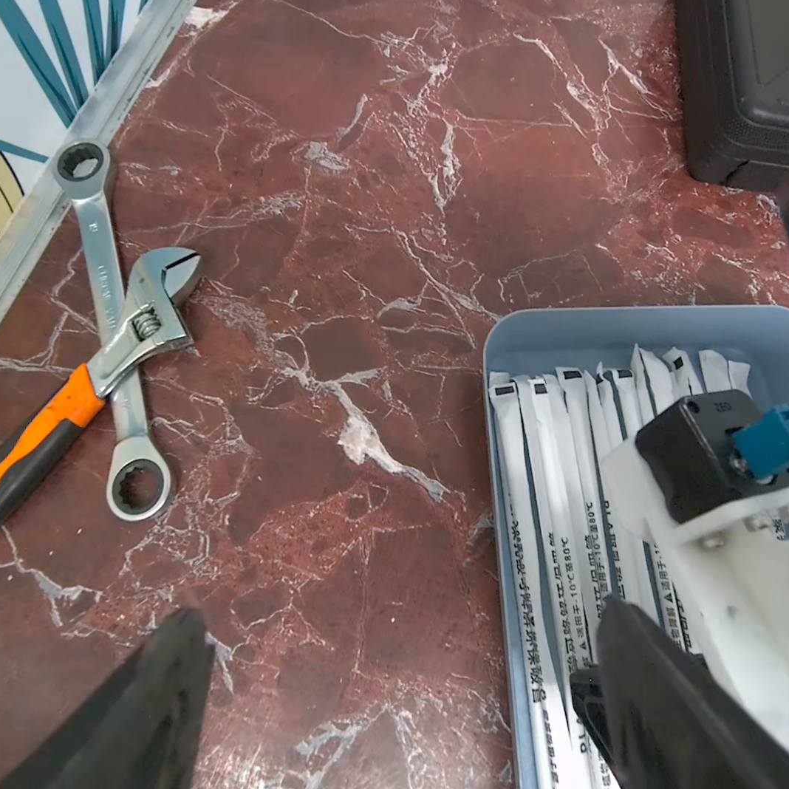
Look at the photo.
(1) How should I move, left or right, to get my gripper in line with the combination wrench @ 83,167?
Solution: left
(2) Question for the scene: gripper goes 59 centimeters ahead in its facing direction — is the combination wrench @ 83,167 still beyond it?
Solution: No.
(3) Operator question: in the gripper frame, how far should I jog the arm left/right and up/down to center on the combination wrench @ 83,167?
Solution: 21.2 centimeters left, 3.7 centimeters up.
